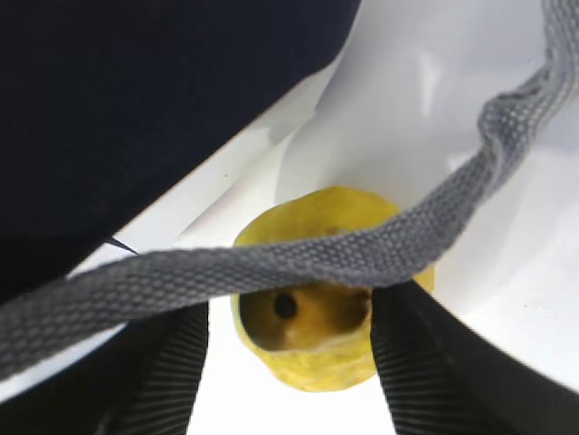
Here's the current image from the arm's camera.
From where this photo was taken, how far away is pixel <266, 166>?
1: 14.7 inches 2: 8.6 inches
2
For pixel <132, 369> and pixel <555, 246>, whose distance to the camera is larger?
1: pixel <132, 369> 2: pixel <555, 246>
2
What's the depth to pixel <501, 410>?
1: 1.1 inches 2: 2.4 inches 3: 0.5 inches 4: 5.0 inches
2
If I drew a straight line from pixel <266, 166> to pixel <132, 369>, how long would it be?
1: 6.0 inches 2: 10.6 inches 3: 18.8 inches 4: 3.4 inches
1
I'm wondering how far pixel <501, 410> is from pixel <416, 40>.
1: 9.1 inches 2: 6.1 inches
2
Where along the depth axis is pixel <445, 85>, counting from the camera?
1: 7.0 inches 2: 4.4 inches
1
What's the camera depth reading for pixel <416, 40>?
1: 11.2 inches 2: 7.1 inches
2
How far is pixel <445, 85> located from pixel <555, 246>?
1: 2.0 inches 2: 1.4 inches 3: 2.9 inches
3
